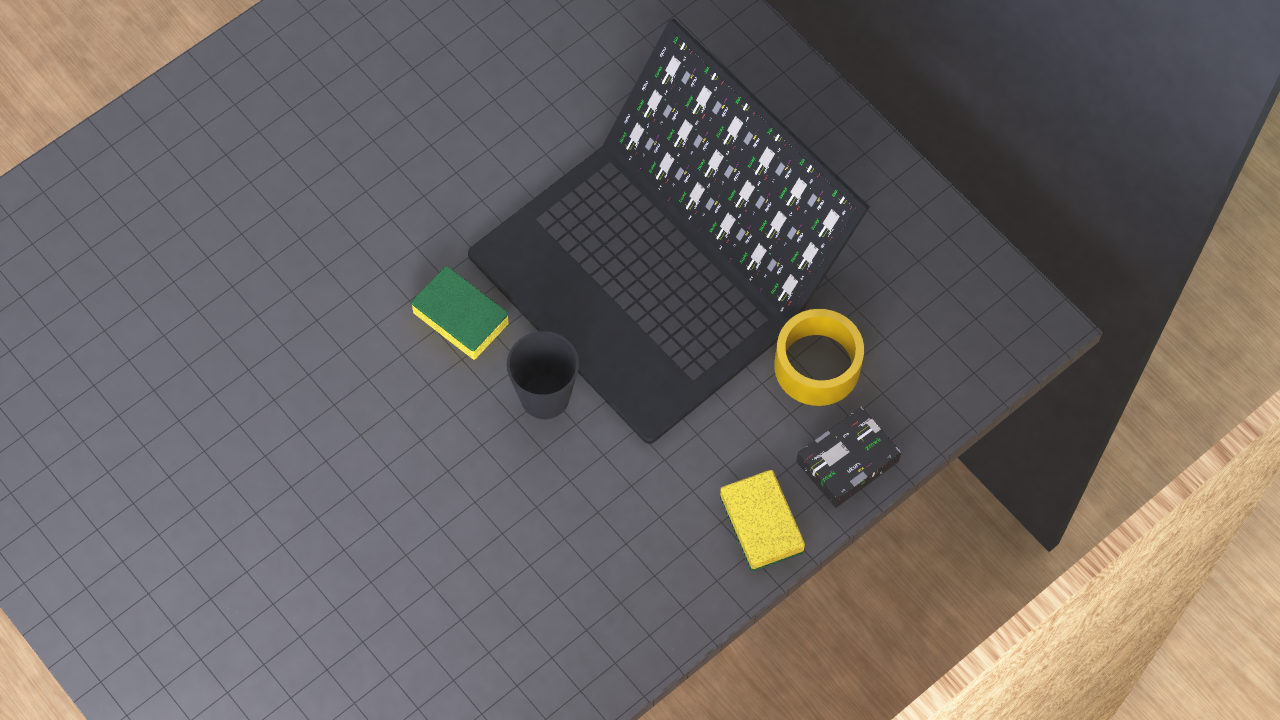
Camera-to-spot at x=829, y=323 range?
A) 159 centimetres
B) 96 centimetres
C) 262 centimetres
C)

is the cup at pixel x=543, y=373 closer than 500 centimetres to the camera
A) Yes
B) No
A)

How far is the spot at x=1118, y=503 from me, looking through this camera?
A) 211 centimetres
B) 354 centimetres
B)

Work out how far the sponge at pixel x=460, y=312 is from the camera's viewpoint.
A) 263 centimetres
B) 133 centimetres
A)

